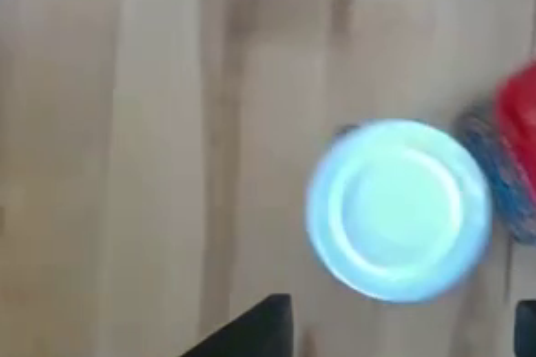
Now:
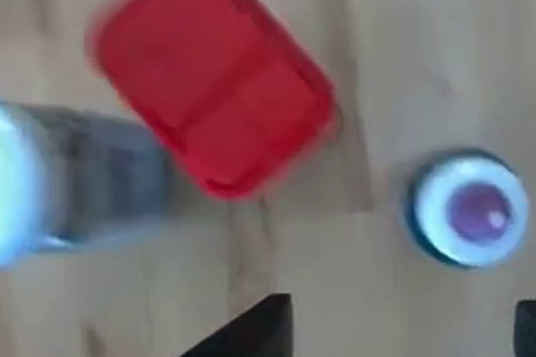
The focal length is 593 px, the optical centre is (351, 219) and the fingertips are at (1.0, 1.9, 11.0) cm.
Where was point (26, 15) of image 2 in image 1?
[322, 21]
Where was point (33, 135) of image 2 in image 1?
[487, 185]
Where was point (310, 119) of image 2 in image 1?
out of view
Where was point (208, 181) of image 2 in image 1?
out of view
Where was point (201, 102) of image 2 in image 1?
out of view
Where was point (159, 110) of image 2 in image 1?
out of view
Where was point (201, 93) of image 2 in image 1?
out of view
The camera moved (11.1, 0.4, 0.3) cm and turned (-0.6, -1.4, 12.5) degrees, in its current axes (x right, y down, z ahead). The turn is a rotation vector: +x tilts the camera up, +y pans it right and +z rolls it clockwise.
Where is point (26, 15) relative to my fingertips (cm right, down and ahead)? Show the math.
In image 1: (322, 21)
Lens distortion: small
Without the rotation = (322, 21) rotated by (0.6, 1.4, -12.5) degrees = (293, 24)
Parallax in x = 293 - 26 = 267 px
Pixels from centre = 293 - 351 = -58 px
Depth = (focal length * move right - pixels from centre * move ahead) / parallax = (593 * 11.1 - (-58) * 0.3) / 267 = (6582.3 - (-17.4)) / 267 = 6599.7 / 267 = 24.7 cm
Right of the camera: about -13.7 cm
Down from the camera: about -8.6 cm
From the fingertips = (right, down, depth) - fingertips = (-13.7, -8.6, 24.7) - (1.0, 1.9, 11.0) = (-14.7, -10.5, 13.7) cm
Between the fingers? no
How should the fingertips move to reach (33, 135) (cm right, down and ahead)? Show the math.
In image 1: (487, 185)
Lens distortion: small
Without the rotation = (487, 185) rotated by (0.6, 1.4, -12.5) degrees = (491, 148)
Parallax in x = 491 - 33 = 458 px
Pixels from centre = 491 - 351 = 140 px
Depth = (focal length * move right - pixels from centre * move ahead) / parallax = (593 * 11.1 - 140 * 0.3) / 458 = (6582.3 - 42) / 458 = 6540.3 / 458 = 14.3 cm
Right of the camera = (x - centre x) * depth / focal length = (33 - 351) * 14.3 / 593 = -7.7 cm
Down from the camera = (y - centre y) * depth / focal length = (135 - 219) * 14.3 / 593 = -2.0 cm
From the fingertips = (right, down, depth) - fingertips = (-7.7, -2.0, 14.3) - (1.0, 1.9, 11.0) = (-8.7, -3.9, 3.3) cm
Between the fingers? no
